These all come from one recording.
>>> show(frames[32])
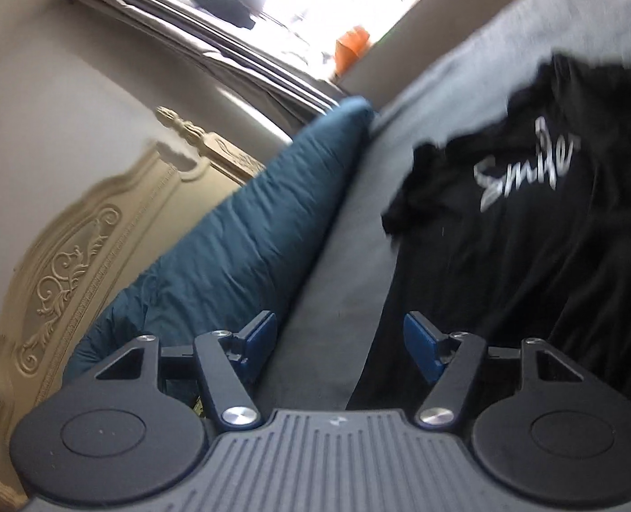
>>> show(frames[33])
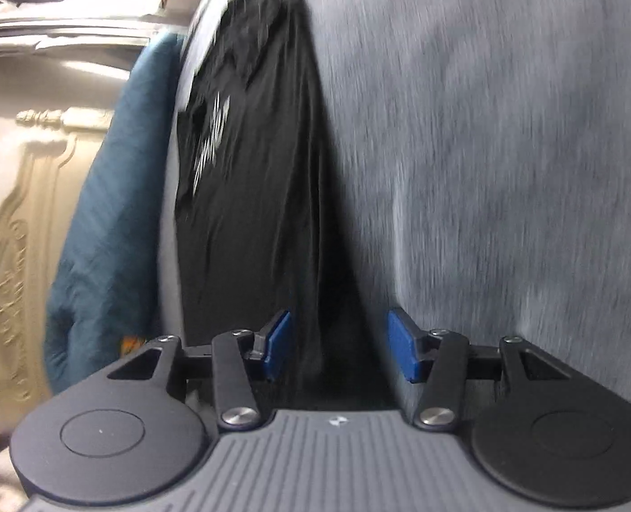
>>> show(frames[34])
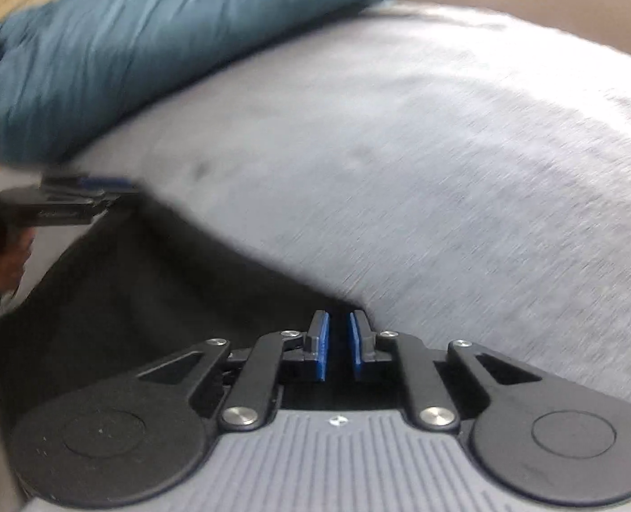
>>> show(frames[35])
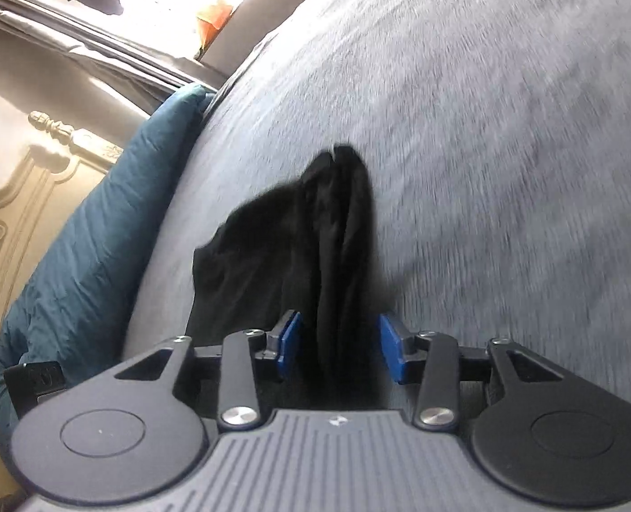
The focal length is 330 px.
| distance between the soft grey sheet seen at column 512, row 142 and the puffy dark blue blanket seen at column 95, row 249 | 84 centimeters |
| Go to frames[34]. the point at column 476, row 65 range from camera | 34 centimeters |
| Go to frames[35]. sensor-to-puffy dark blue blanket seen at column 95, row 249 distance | 68 centimeters |
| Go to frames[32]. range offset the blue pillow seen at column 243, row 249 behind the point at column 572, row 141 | 51 centimeters |
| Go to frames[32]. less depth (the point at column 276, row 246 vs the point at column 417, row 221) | the point at column 417, row 221 |
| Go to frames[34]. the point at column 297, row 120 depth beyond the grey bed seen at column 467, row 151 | 10 centimeters |
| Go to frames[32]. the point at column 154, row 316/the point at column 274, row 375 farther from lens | the point at column 154, row 316 |
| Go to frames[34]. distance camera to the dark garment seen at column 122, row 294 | 21 centimeters |
